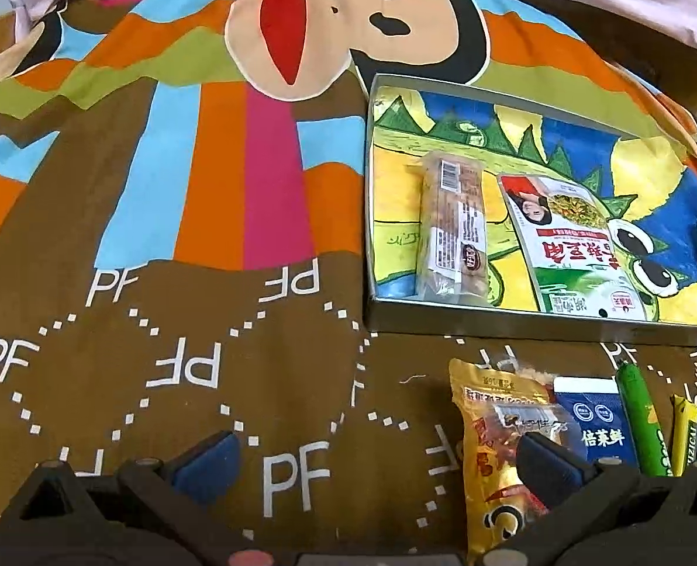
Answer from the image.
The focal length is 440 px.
[request] Determine whether the green-white packet is positioned farther from the camera than pixel (665,93).
[reply] No
[request] What distance separates the green stick from the camera (centimeters)? Reply in plain English.
[reply] 18.3 cm, roughly.
[request] Work out whether pixel (280,485) or pixel (545,260) is the more distant one. Reply in plain English.
[reply] My answer is pixel (545,260).
[request] Can the camera see the yellow packet right now?
[reply] Yes
[request] Find the metal tray and give the pixel.
[reply] (551,327)
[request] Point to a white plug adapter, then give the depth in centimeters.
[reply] No white plug adapter in view, so I can't say.
